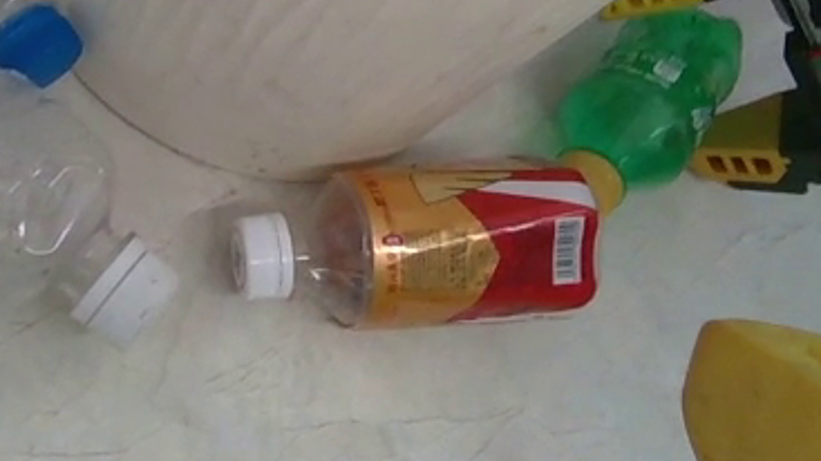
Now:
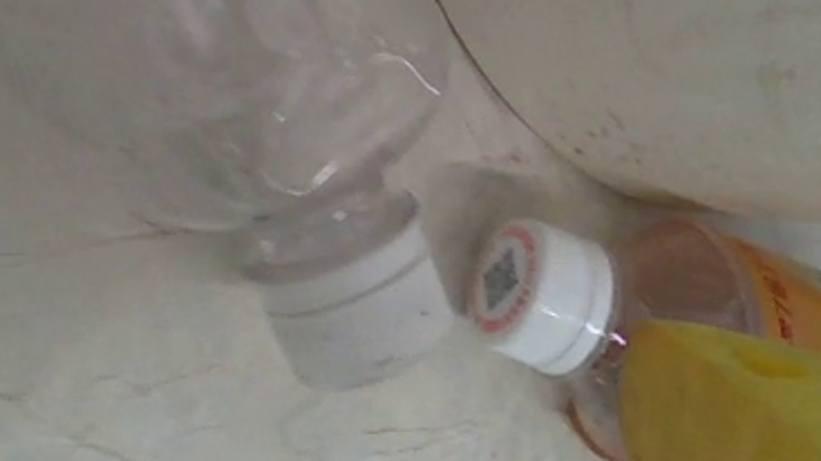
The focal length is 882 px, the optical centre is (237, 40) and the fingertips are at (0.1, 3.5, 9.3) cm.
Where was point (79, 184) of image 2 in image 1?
out of view
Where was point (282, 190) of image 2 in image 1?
[41, 252]
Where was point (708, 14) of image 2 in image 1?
[228, 71]
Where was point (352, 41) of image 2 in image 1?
[45, 170]
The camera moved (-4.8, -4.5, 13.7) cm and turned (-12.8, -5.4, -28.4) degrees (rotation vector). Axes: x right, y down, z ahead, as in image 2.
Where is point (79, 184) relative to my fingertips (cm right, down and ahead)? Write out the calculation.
In image 1: out of view, so can't triangulate
Estimated depth ≈ 16.4 cm
Right of the camera = (x - centre x) * depth / focal length = (79 - 237) * 16.4 / 882 = -2.9 cm
Down from the camera = (y - centre y) * depth / focal length = (184 - 40) * 16.4 / 882 = 2.7 cm
Offset = (right, down, depth) - fingertips = (-2.9, 2.7, 16.4) - (0.1, 3.5, 9.3) = (-3.0, -0.8, 7.1) cm
Between the fingers? no
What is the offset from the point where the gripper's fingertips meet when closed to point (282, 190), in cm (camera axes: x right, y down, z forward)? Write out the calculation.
In image 1: (41, 252)
Lens distortion: small
With the camera's turn undone = (41, 252) rotated by (12.8, 5.4, 28.4) degrees = (99, -37)
Parallax in y = -37 - 190 = -227 px
Pixels from centre = -37 - 40 = -77 px
Depth = (focal length * move down - pixels from centre * move ahead) / parallax = (882 * (-4.5) - (-77) * 13.7) / (-227) = (-3969 - (-1054.9)) / (-227) = -2914.1 / (-227) = 12.8 cm
Right of the camera = (x - centre x) * depth / focal length = (282 - 237) * 12.8 / 882 = 0.7 cm
Down from the camera = (y - centre y) * depth / focal length = (190 - 40) * 12.8 / 882 = 2.2 cm
Offset = (right, down, depth) - fingertips = (0.7, 2.2, 12.8) - (0.1, 3.5, 9.3) = (0.6, -1.3, 3.5) cm
Between the fingers? no
